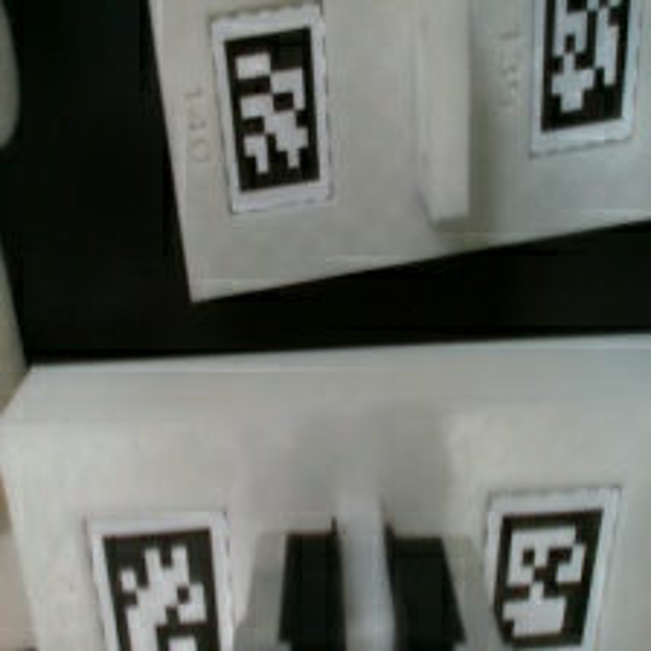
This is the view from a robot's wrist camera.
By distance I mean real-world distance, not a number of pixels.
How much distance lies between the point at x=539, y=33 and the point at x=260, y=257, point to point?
Going straight from the point at x=539, y=33 to the point at x=260, y=257 covers 73 millimetres.
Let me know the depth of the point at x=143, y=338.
The estimated depth of the point at x=143, y=338 from the camera is 133 millimetres.
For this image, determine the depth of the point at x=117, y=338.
From the look of it, the point at x=117, y=338 is 133 millimetres from the camera.
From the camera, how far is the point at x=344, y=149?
The point at x=344, y=149 appears at a camera distance of 111 millimetres.
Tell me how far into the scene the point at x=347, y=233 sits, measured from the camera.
The picture puts the point at x=347, y=233 at a depth of 116 millimetres.
